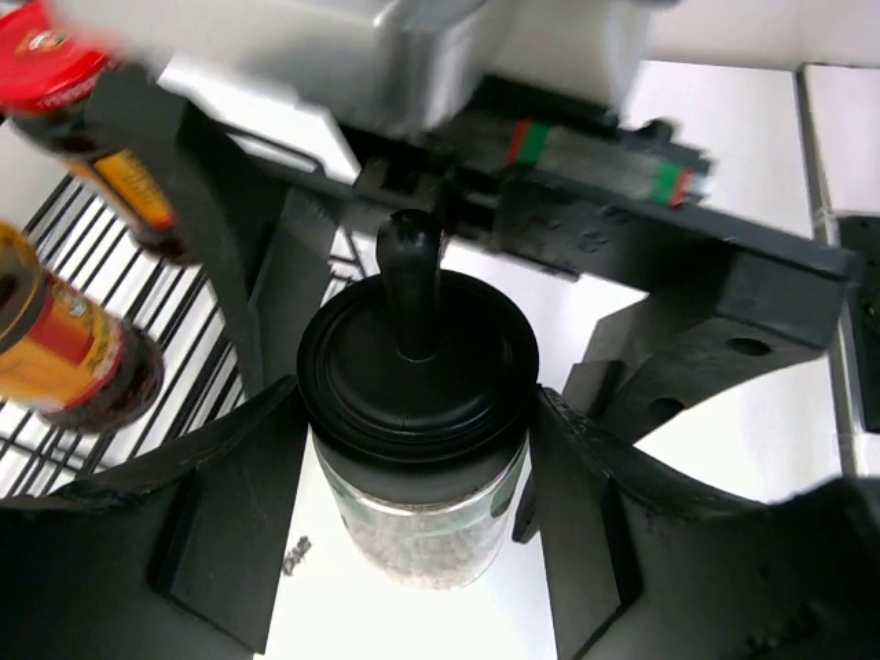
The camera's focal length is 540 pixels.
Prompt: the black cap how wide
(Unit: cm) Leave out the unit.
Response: 6.3

